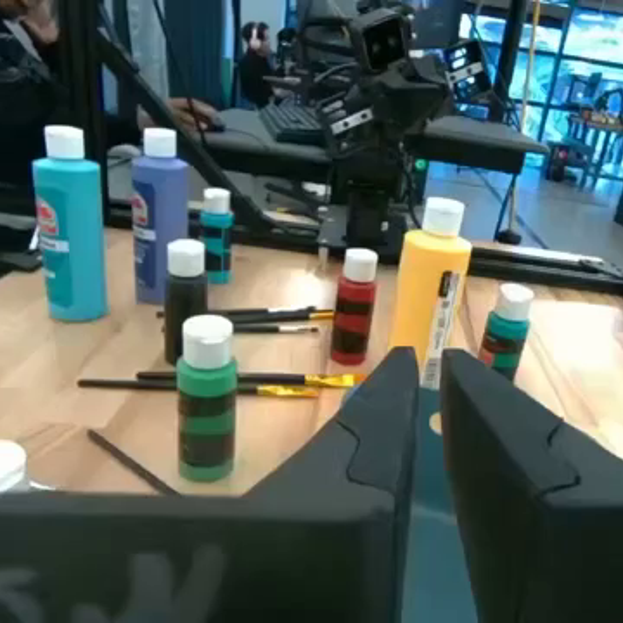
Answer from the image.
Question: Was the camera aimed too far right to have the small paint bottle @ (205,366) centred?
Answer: yes

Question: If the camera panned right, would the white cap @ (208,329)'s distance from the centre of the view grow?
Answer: yes

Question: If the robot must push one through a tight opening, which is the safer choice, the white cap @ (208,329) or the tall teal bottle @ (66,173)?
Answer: the white cap

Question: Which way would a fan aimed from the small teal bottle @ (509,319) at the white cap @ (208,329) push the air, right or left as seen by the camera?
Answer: left

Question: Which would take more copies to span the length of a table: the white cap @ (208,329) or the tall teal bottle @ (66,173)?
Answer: the white cap

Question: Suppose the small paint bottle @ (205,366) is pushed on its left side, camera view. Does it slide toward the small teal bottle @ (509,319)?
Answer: yes

